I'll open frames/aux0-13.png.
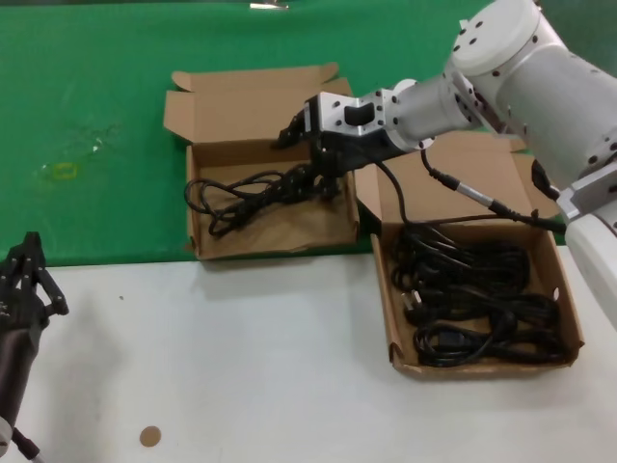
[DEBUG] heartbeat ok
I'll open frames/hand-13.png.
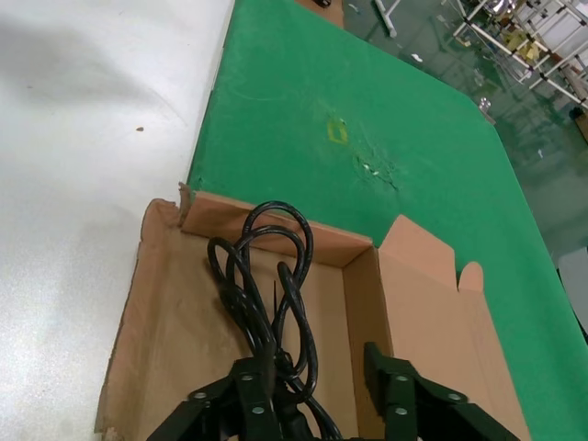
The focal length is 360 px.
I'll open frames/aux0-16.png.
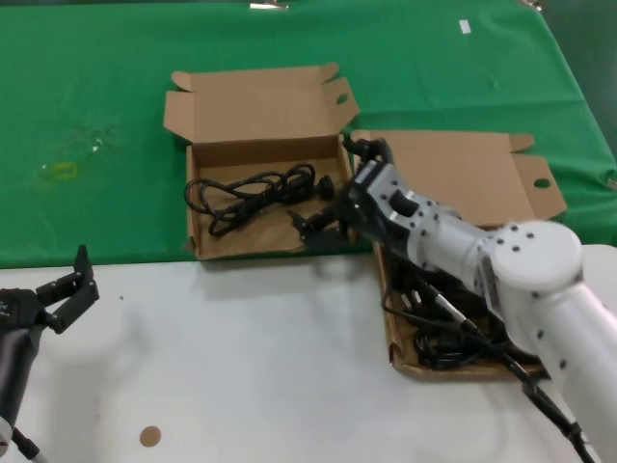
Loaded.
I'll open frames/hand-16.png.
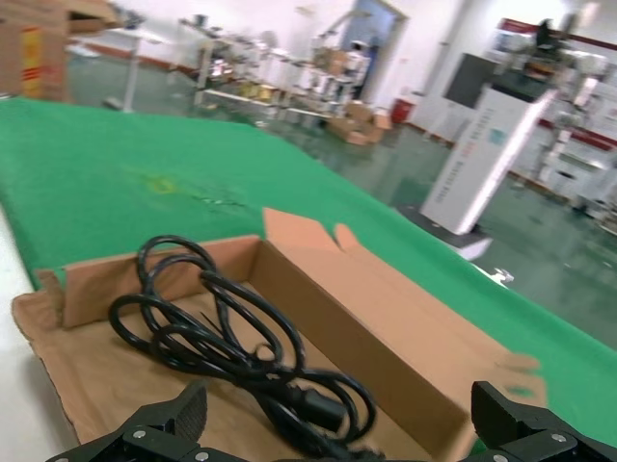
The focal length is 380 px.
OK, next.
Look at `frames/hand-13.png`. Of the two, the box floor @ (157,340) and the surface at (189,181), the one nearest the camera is the box floor @ (157,340).
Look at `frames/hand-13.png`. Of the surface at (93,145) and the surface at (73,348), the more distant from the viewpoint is the surface at (93,145).
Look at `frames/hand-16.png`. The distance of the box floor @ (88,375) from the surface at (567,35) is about 2720 mm.
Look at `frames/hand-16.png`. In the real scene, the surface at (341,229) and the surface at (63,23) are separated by 1574 mm, point to point.
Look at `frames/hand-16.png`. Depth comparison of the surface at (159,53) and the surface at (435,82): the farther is the surface at (435,82).
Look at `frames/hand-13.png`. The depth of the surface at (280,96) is 483 mm.
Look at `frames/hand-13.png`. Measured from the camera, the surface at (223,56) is 472 mm away.
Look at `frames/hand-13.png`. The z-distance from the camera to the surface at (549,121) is 3732 mm.
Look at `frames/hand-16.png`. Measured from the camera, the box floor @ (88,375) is 241 mm away.
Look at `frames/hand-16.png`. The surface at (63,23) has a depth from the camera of 1451 mm.
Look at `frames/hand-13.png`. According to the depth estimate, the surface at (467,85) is 3258 mm from the camera.
